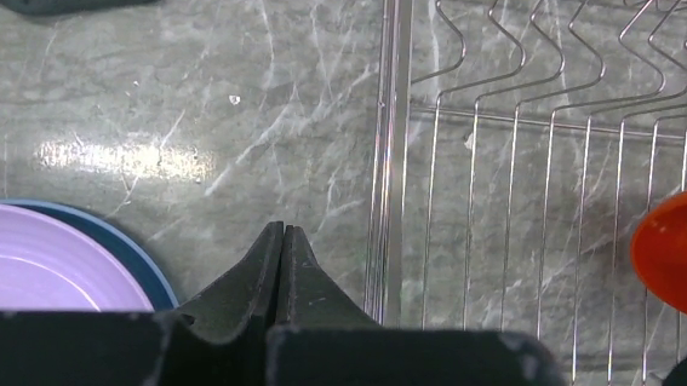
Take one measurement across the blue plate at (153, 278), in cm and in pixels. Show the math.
Physical size ≈ 9.7 cm
Opposite edges: (33, 199), (175, 294)
Apparent size = √((175 − 33)² + (294 − 199)²) = 171 px
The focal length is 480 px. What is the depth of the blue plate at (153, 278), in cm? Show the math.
Depth = focal length × physical size ÷ apparent size = 480 × 9.7 ÷ 171 = 27.2 cm
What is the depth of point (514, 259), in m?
0.36
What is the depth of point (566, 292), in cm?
36.7
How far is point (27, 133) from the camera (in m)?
0.29
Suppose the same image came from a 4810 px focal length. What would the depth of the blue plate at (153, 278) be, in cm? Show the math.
Depth = focal length × physical size ÷ apparent size = 4810 × 9.7 ÷ 171 = 272.8 cm
